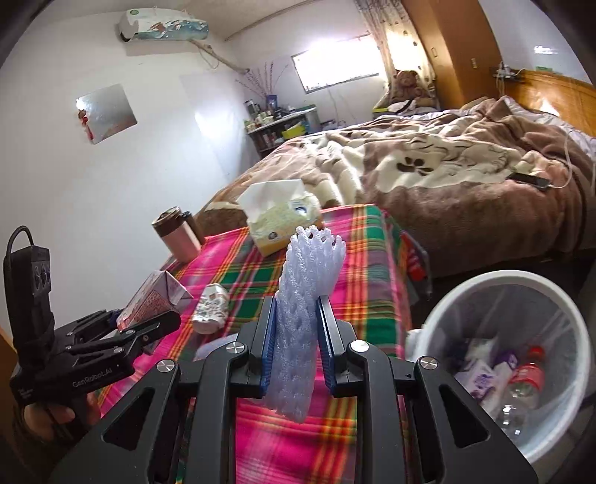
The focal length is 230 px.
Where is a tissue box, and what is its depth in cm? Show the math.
Pixel: (276, 207)
Edge pixels: (247, 225), (314, 195)
Size in the image = √((314 − 247)² + (225 − 195)²) = 73 px
Physical size ≈ 14.7 cm
Depth = focal length × physical size / size in the image = 230 × 14.7 / 73 = 46.3 cm
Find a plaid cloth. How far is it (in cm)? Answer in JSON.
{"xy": [375, 252], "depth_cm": 33.1}
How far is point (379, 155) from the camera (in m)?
0.743
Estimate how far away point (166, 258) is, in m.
1.402
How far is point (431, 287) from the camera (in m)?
0.474
